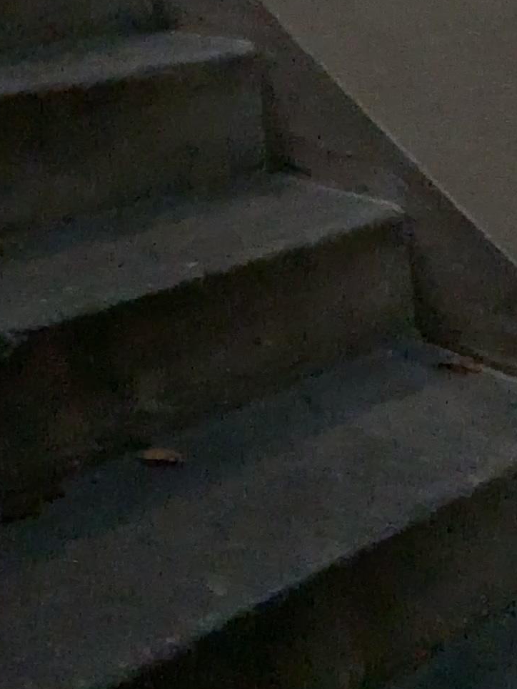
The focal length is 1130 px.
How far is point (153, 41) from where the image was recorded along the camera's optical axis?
165 centimetres

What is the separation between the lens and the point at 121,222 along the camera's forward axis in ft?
4.94

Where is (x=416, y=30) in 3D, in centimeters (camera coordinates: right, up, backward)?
(19, 38, -132)

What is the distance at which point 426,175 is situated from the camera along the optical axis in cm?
138

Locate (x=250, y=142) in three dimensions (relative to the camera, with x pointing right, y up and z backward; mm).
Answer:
(-12, 294, -1638)

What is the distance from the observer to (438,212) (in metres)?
1.39

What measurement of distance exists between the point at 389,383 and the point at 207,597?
0.45 m

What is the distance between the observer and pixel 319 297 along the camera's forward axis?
4.61 ft

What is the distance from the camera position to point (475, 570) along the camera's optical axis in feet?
3.92

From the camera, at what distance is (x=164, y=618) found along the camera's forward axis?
1000 mm

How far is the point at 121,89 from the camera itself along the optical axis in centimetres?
154

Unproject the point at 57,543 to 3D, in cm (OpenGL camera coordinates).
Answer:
(-19, -19, -112)

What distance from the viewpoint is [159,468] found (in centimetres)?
125
